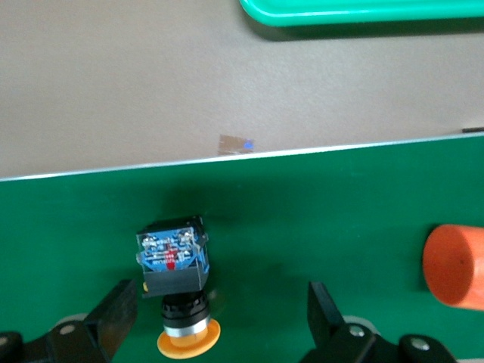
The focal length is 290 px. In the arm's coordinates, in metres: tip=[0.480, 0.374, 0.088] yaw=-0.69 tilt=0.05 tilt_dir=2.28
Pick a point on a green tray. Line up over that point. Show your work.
Green tray: at (276, 13)
Spot straight below the gripper: (228, 269)
Gap right in the picture ≈ 0.034 m
Gap up in the picture ≈ 0.176 m
Picture right, in the arm's axes = (cos(yaw), sin(yaw)) = (cos(-0.69), sin(-0.69)) = (0.771, -0.637)
Picture up, in the arm's axes = (-sin(yaw), cos(yaw)) = (0.637, 0.771)
Move = gap right × picture right + gap up × picture up = 0.034 × (0.771, -0.637) + 0.176 × (0.637, 0.771) = (0.138, 0.114) m
New position = tip + move = (0.480, 0.374) + (0.138, 0.114) = (0.618, 0.488) m
Length of the move = √(0.138² + 0.114²) = 0.179 m
Lined up already (within 0.02 m)? 0.179 ≥ 0.02, so no
